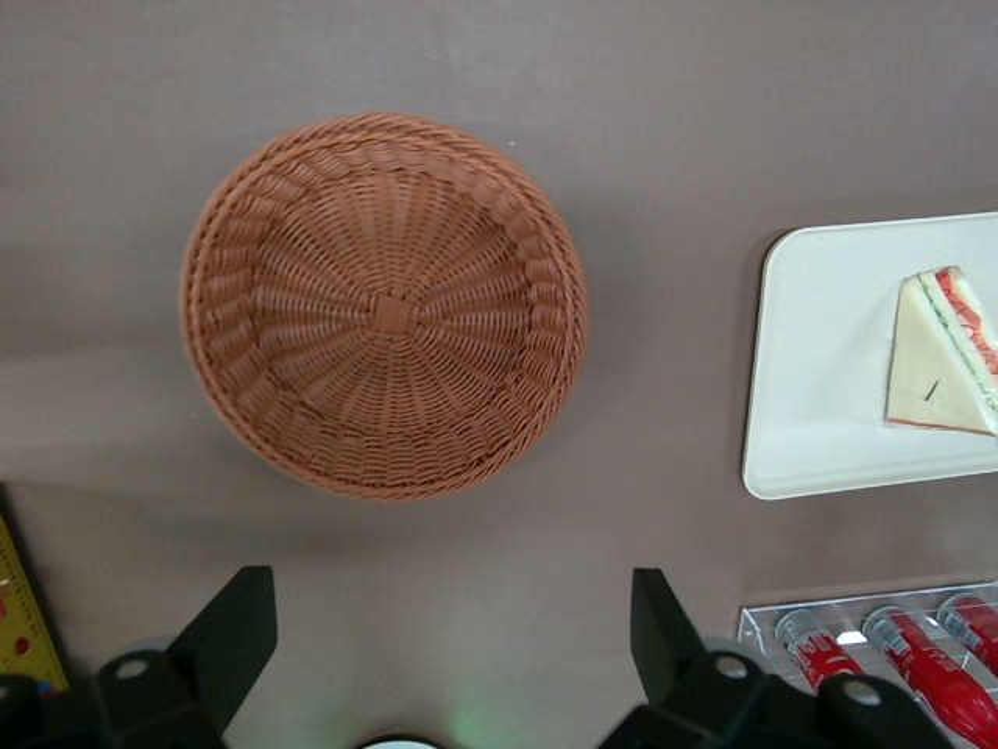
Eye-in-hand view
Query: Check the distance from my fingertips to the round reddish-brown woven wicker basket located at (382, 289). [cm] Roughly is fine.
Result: About 34 centimeters
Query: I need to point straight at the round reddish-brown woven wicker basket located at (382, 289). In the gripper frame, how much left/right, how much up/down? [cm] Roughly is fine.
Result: 8 centimeters left, then 7 centimeters up
